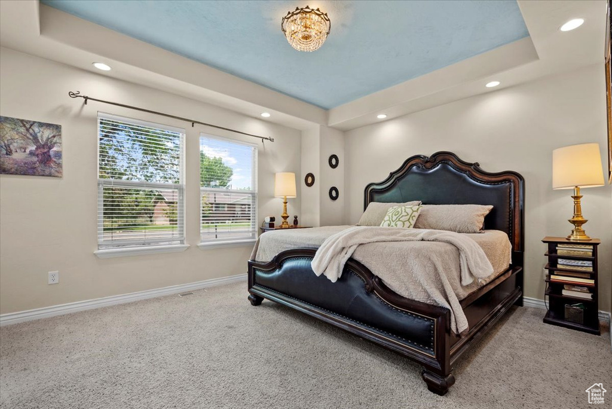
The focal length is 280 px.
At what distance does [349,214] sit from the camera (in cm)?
489

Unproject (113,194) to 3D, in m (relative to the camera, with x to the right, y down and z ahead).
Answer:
(-2.07, -0.11, 3.04)

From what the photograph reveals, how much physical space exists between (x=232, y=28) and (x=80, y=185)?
214cm

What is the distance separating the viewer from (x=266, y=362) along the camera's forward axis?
1.84 metres

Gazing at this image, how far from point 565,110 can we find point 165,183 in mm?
4385

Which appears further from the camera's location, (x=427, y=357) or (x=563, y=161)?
(x=563, y=161)

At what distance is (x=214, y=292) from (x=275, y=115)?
258cm

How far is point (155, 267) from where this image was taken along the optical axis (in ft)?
10.8

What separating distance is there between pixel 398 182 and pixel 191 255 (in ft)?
9.88

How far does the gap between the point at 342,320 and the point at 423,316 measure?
26.0 inches

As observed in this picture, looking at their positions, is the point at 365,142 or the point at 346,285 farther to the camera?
the point at 365,142

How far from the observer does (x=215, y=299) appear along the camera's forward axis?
10.4ft

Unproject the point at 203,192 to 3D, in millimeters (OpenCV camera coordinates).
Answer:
(-1357, -162, 3734)

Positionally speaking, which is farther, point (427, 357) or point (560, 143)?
point (560, 143)

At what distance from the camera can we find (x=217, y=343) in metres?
2.12

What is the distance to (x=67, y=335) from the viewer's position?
2.27 m

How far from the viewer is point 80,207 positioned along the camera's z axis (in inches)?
111

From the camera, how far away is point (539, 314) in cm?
273

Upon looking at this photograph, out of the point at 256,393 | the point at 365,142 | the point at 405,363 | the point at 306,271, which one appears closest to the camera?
the point at 256,393

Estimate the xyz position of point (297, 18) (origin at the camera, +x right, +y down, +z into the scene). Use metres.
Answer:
(-0.06, -1.46, 2.22)

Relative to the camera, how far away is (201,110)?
12.1 ft

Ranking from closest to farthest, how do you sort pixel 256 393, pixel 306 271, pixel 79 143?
pixel 256 393 → pixel 306 271 → pixel 79 143

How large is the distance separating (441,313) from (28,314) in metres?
3.43
